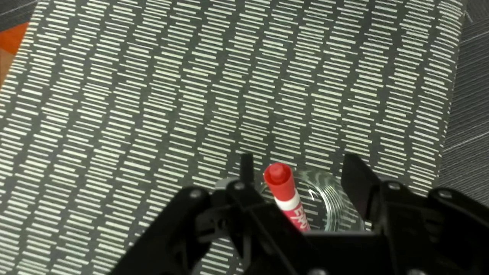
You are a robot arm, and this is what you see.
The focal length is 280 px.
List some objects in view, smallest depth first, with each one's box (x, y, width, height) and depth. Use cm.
red marker: [264, 163, 46, 68]; 17.1 cm
clear glass cup: [256, 170, 110, 62]; 27.3 cm

